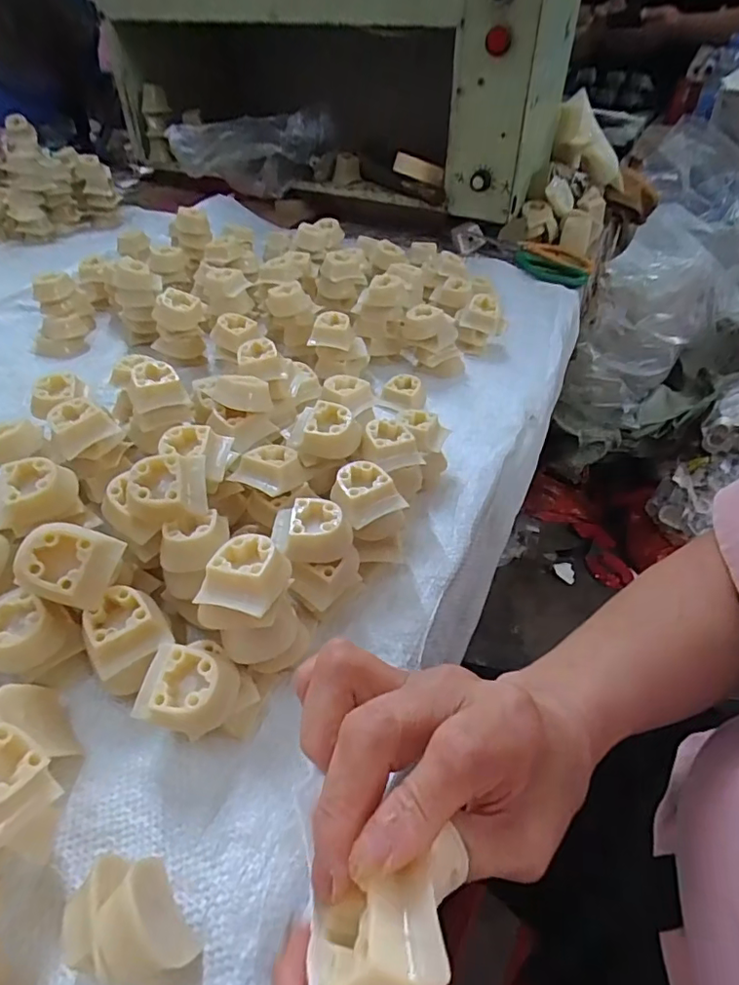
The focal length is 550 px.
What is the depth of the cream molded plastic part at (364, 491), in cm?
34.2
